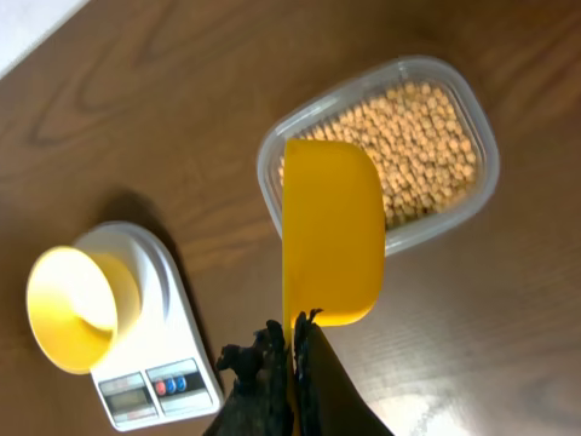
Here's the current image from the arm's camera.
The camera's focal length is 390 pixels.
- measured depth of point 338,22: 351 millimetres
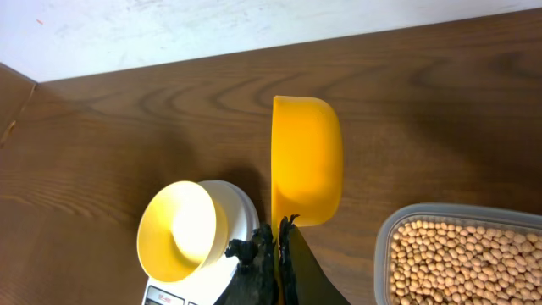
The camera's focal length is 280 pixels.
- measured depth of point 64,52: 647 millimetres
